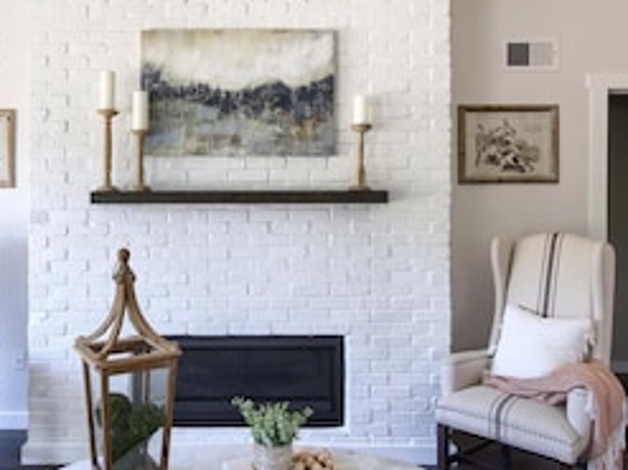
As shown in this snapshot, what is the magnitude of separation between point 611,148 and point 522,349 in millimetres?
2801

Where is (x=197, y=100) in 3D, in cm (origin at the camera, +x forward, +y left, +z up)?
(383, 60, 68)

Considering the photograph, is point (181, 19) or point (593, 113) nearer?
point (181, 19)

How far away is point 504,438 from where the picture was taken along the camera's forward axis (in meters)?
3.45

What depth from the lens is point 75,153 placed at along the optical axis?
12.3 ft

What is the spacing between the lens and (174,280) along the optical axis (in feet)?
12.7

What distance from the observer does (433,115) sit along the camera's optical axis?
158 inches

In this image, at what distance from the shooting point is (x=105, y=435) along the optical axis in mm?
2154

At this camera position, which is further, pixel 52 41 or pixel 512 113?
pixel 512 113

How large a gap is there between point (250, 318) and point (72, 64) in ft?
5.16

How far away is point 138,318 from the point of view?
229 centimetres

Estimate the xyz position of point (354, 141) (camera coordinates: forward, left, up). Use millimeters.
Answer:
(3990, -186, 484)

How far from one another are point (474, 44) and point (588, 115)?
0.75 meters

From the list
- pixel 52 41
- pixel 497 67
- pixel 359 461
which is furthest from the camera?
pixel 497 67

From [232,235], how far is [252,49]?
3.10ft

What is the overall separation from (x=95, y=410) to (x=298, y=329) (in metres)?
1.79

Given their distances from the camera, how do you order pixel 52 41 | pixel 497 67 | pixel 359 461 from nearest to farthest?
pixel 359 461, pixel 52 41, pixel 497 67

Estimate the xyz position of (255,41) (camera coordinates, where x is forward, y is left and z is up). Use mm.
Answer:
(3855, 307, 978)

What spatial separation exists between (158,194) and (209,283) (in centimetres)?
54

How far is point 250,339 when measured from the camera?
155 inches

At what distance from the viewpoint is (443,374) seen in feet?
12.3

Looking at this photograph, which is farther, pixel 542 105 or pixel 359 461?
pixel 542 105

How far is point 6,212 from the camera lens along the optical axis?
13.7 ft
